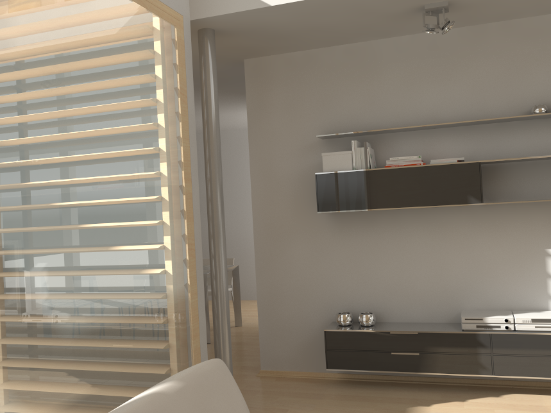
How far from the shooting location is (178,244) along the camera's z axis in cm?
350

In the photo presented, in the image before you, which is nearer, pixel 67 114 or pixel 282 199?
pixel 67 114

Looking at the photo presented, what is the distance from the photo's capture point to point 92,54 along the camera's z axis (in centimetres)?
278

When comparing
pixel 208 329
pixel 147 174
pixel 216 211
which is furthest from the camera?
pixel 208 329

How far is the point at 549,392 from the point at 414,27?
2.81 meters

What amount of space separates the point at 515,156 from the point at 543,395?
170 cm

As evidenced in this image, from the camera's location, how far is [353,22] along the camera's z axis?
4.05 m

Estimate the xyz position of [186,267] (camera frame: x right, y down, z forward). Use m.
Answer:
(-0.56, 0.38, 3.58)

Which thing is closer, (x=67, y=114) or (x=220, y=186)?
(x=67, y=114)

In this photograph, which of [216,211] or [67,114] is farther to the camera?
[216,211]

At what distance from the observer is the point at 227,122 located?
8.20 meters

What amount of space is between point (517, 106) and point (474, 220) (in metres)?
0.90

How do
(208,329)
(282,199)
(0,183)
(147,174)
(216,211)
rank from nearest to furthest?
(0,183) < (147,174) < (216,211) < (282,199) < (208,329)

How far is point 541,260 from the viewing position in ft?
13.6

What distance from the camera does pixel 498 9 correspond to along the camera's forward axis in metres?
3.95

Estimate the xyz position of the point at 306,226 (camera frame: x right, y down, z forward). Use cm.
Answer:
(26, 17, 471)

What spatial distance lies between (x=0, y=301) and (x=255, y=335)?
4.48m

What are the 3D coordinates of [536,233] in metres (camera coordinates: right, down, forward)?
(1.90, 0.19, 4.16)

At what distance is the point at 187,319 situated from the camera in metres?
3.56

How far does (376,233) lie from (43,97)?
284 centimetres

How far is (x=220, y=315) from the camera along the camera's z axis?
156 inches

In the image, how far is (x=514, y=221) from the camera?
4201 mm

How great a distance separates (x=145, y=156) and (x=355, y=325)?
2201mm
